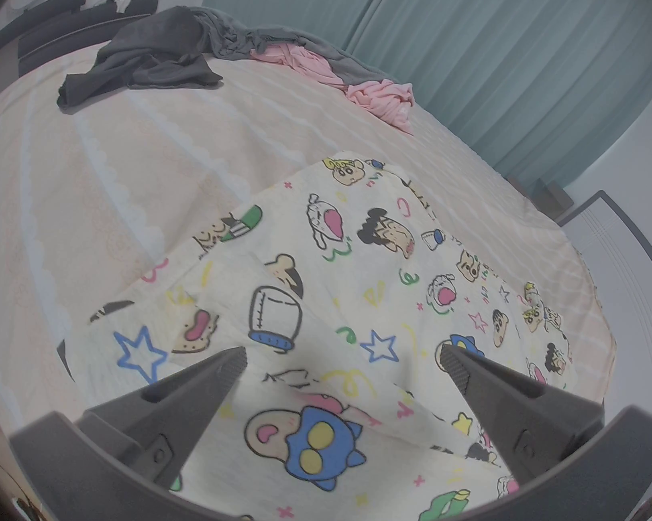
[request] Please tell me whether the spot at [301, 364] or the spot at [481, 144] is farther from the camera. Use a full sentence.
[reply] Between the spot at [301, 364] and the spot at [481, 144], the object deeper in the scene is the spot at [481, 144].
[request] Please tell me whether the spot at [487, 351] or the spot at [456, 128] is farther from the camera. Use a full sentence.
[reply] Between the spot at [487, 351] and the spot at [456, 128], the object deeper in the scene is the spot at [456, 128].
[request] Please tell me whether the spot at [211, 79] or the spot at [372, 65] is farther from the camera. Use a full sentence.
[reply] Between the spot at [211, 79] and the spot at [372, 65], the object deeper in the scene is the spot at [372, 65].
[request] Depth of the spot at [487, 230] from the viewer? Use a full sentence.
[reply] Measured from the camera, the spot at [487, 230] is 0.324 m away.
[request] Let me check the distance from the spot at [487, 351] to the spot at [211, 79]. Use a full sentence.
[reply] The estimated distance from the spot at [211, 79] to the spot at [487, 351] is 0.478 m.
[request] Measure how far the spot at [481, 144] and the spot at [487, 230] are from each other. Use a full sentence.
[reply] Taking depth into account, the spot at [481, 144] and the spot at [487, 230] are 1.187 m apart.
